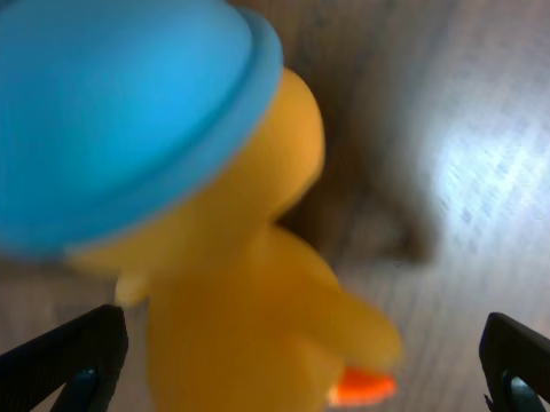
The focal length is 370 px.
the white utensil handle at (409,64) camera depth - white utensil handle not visible
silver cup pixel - not in this picture
the duck at (245,309) camera range - 0.078m
